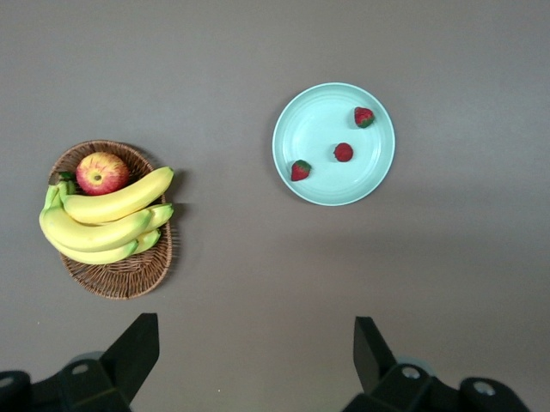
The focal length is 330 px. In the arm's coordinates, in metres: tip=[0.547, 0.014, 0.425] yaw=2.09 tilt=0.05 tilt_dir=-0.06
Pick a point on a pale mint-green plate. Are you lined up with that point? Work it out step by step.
Pale mint-green plate: at (316, 130)
Going straight down, the gripper lands at: (278, 214)
Gap right in the image ~ 0.067 m
Gap up in the image ~ 0.144 m
Image right, in the arm's axes = (cos(yaw), sin(yaw)) = (cos(2.09), sin(2.09)) = (-0.496, 0.868)
Image up, in the arm's axes = (-sin(yaw), cos(yaw)) = (-0.868, -0.496)
Move = gap right * image right + gap up * image up = 0.067 * (-0.496, 0.868) + 0.144 * (-0.868, -0.496) = (-0.158, -0.013) m
New position = tip + move = (0.547, 0.014) + (-0.158, -0.013) = (0.389, 0.001) m
Length of the move = sqrt((-0.158)**2 + (-0.013)**2) = 0.159 m
Lined up (within 0.02 m)? 0.159 >= 0.02, so no
